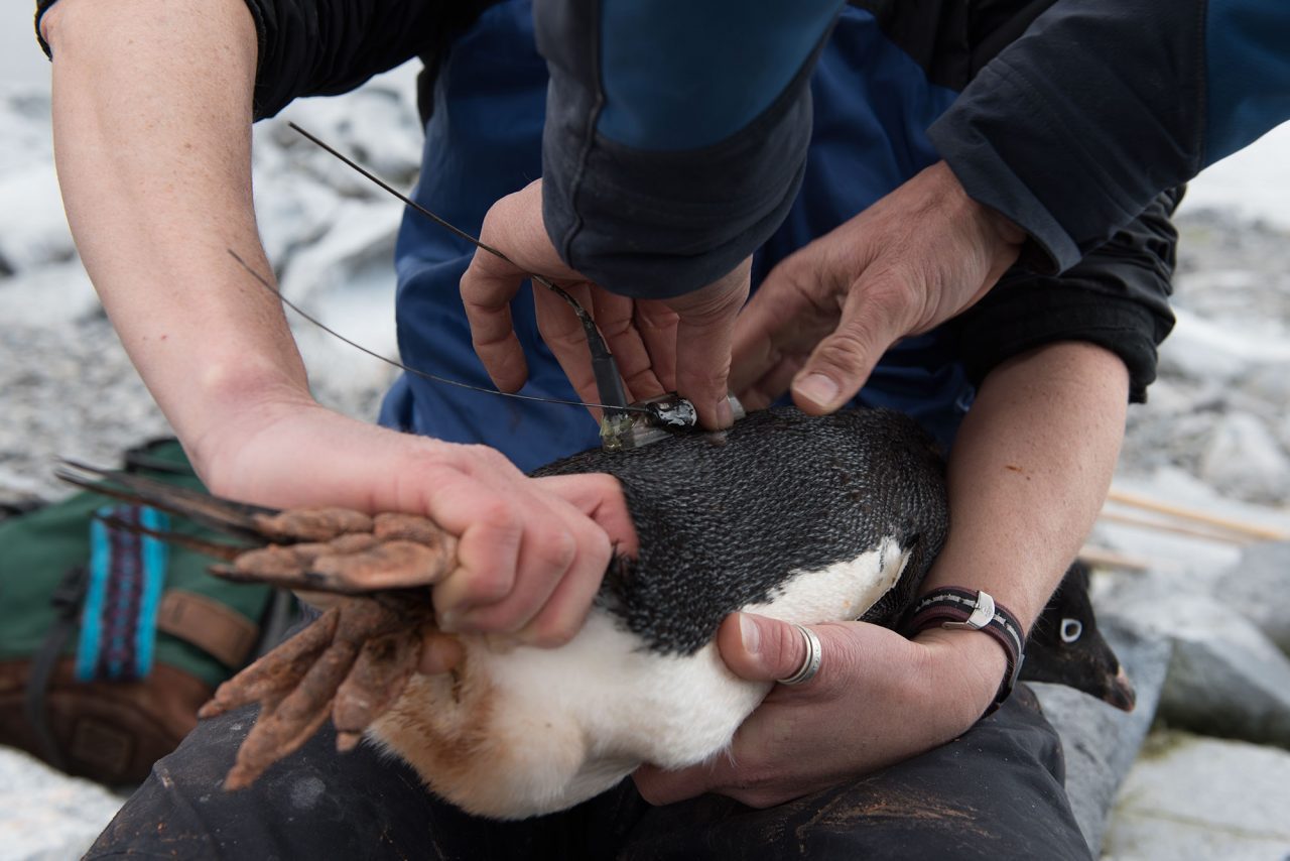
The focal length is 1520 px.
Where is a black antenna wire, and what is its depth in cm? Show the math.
Position in the image: (399, 364)
Edges: (229, 252), (646, 410)
Size in the image = √((646 − 229)² + (410 − 252)²) = 446 px
Real size ≈ 20.3 cm
Depth = focal length × real size / size in the image = 1520 × 20.3 / 446 = 69.2 cm
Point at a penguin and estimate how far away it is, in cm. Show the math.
Position in the image: (645, 608)
Edges: (204, 709), (1086, 577)
Size in the image = √((1086 − 204)² + (709 − 577)²) = 892 px
Real size ≈ 36.6 cm
Depth = focal length × real size / size in the image = 1520 × 36.6 / 892 = 62.4 cm
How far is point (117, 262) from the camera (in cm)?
63.4
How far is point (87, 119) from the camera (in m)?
0.668
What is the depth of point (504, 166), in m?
0.849
